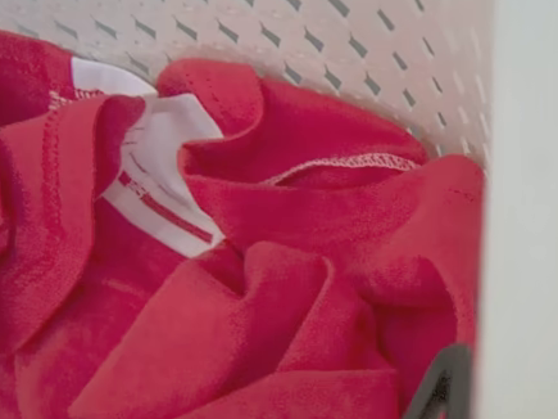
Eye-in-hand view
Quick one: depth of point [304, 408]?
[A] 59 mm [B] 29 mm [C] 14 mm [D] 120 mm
D
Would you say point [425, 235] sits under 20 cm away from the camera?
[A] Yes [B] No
A
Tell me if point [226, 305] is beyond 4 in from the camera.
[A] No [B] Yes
B
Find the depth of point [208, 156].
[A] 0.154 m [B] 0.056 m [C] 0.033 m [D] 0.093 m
A
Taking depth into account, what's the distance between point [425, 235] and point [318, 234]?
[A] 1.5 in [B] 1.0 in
B
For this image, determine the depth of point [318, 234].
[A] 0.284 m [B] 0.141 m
B
